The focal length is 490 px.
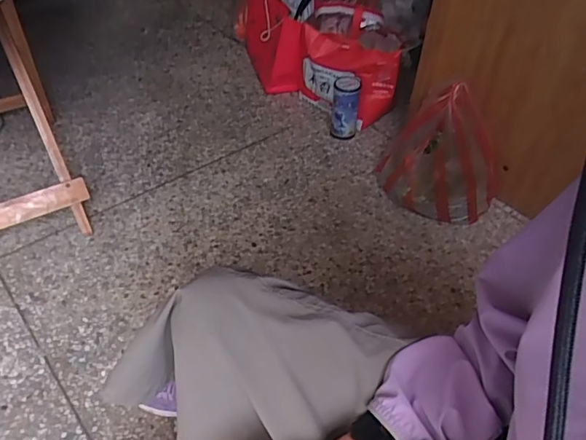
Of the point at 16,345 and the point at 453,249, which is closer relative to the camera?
the point at 16,345

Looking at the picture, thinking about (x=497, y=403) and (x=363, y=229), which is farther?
(x=363, y=229)

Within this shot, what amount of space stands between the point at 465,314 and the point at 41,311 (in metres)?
0.865

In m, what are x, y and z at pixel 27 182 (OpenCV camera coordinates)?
(-0.680, -0.096, 1.256)

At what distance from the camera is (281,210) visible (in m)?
1.211

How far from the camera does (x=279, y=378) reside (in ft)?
1.445

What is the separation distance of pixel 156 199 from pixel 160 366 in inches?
28.54

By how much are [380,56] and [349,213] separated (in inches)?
17.94

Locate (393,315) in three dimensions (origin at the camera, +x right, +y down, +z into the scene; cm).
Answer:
(20.6, 19.5, 100.4)

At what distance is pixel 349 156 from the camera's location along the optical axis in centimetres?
136.9

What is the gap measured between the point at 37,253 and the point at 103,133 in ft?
1.490

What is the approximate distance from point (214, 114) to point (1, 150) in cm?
60.4

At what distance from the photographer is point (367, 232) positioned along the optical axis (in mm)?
1174

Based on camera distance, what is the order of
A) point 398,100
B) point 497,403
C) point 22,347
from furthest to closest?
point 398,100 > point 22,347 > point 497,403

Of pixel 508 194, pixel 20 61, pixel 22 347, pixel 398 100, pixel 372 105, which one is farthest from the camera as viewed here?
pixel 398 100

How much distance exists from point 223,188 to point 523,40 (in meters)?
0.759

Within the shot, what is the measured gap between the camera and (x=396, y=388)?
0.416m

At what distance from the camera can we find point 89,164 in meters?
1.326

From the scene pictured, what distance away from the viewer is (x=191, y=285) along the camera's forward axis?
44.9 cm

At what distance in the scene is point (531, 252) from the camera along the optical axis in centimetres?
40.8

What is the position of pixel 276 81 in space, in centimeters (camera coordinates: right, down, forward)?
(-5.2, -44.6, 157.7)

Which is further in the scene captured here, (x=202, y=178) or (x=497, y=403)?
(x=202, y=178)

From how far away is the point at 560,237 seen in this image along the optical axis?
38.0 centimetres
